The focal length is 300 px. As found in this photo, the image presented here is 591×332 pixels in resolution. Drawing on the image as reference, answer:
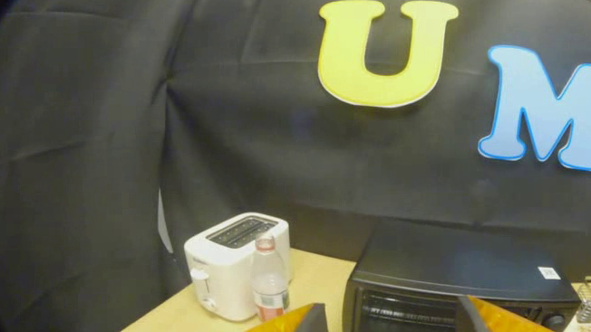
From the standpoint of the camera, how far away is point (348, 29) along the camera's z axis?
26.04 inches

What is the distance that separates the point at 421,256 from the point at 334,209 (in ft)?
1.178

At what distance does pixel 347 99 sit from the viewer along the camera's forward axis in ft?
2.243

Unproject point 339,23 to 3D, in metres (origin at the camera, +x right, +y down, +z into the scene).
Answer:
(0.088, -0.421, 0.670)

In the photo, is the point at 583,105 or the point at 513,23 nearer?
the point at 583,105

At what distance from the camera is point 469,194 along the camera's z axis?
0.604 metres

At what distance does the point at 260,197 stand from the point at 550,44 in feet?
3.031

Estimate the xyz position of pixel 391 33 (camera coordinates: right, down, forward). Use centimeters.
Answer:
(21.4, -38.1, 62.8)

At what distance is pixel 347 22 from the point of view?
0.660 metres

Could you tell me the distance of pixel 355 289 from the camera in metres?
0.363

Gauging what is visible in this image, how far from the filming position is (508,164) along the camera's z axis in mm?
548

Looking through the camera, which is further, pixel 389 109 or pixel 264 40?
pixel 264 40

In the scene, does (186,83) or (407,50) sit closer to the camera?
(407,50)

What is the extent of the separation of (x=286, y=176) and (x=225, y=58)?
0.452 meters

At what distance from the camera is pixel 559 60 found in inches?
17.24

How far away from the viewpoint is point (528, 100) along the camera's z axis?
0.496 metres

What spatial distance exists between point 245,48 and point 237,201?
1.689 ft
